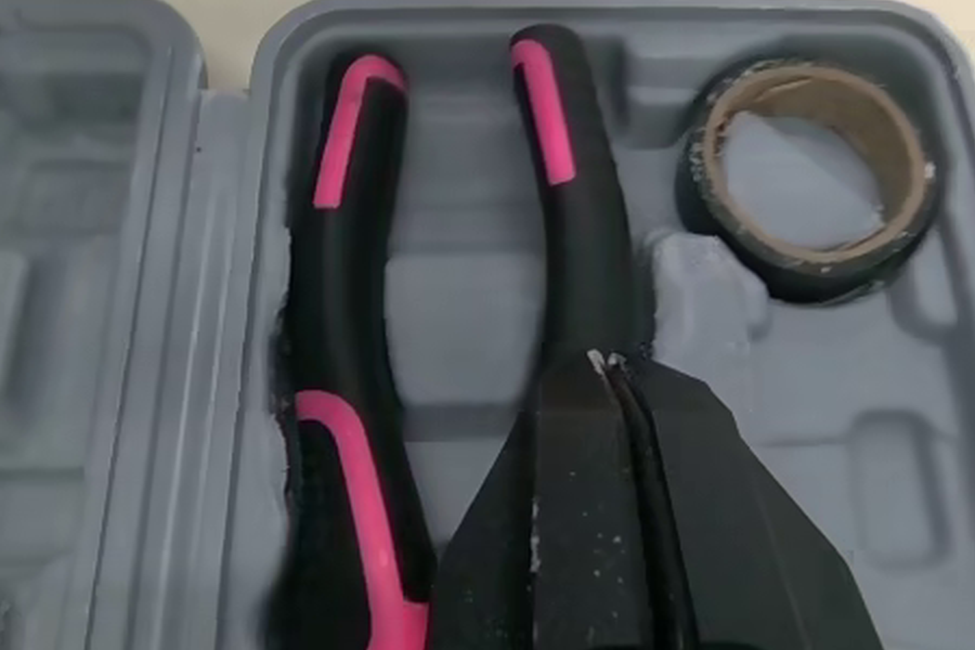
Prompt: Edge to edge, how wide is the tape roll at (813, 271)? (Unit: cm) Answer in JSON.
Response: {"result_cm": 4.2}

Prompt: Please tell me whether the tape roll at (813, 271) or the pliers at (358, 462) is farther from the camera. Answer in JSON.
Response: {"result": "tape roll"}

